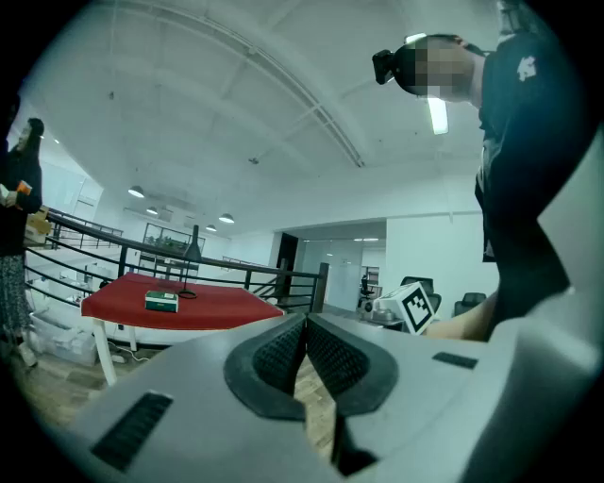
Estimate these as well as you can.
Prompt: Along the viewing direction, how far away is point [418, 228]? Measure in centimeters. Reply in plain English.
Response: The z-distance from the camera to point [418, 228] is 194.7 cm.

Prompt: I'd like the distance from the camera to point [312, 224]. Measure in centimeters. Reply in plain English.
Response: Relative to the camera, point [312, 224] sits at a depth of 344.6 cm.

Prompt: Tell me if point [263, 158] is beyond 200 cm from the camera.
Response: Yes.

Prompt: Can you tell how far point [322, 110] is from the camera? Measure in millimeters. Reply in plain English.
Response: Looking through the camera, point [322, 110] is about 1741 mm away.

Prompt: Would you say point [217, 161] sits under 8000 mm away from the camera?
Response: Yes.

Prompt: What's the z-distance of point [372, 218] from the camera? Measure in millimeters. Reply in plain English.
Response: Point [372, 218] is at a depth of 2544 mm.

